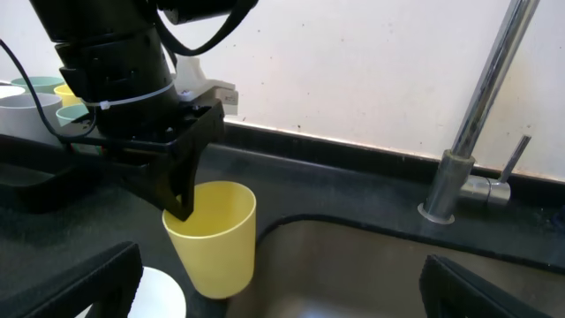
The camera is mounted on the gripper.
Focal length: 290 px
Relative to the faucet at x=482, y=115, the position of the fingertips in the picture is lower.
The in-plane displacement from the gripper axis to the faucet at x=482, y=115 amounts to 23.2 cm to the right and 3.6 cm down.
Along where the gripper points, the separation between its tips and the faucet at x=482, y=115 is 25.9 cm.
